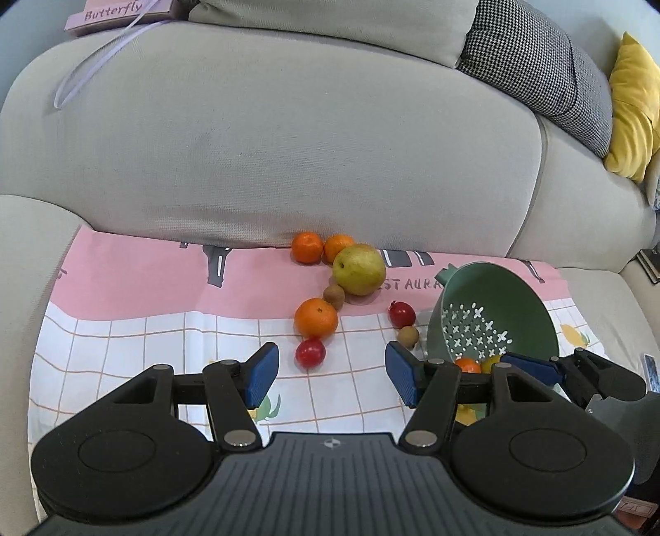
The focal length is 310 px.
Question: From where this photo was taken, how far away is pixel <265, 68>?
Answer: Estimated at 0.298m.

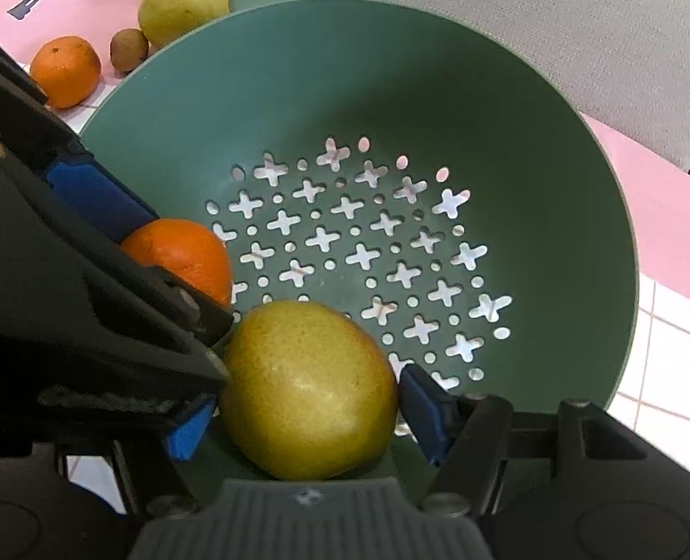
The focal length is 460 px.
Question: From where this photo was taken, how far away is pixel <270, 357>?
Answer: Estimated at 0.124m.

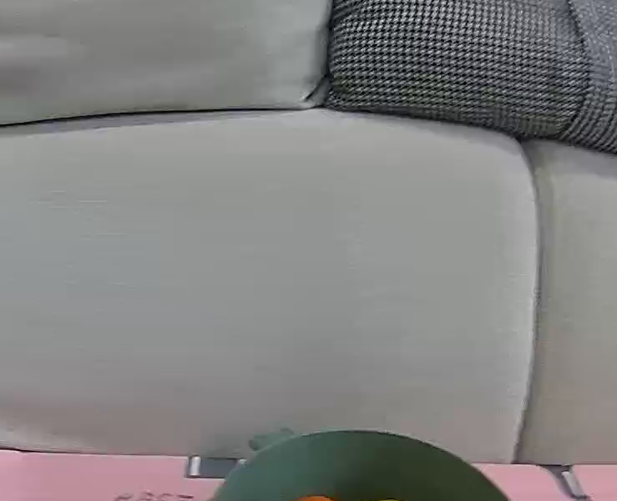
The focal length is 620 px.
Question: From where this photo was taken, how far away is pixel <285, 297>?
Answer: Estimated at 0.507m.

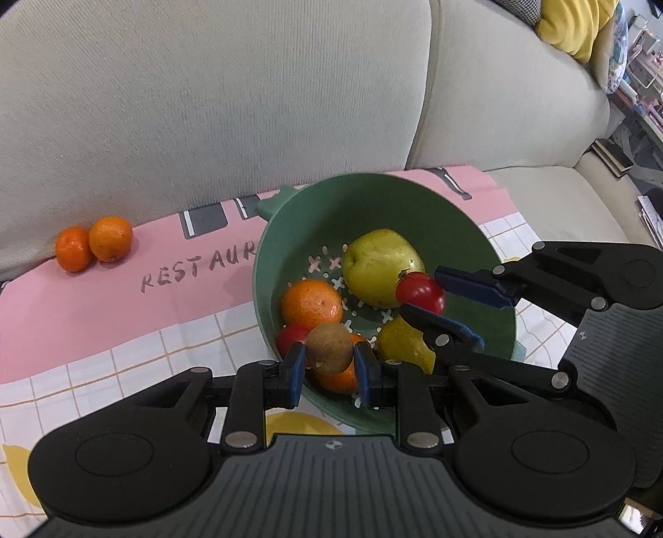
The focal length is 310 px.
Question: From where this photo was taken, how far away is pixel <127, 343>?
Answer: Estimated at 0.198m.

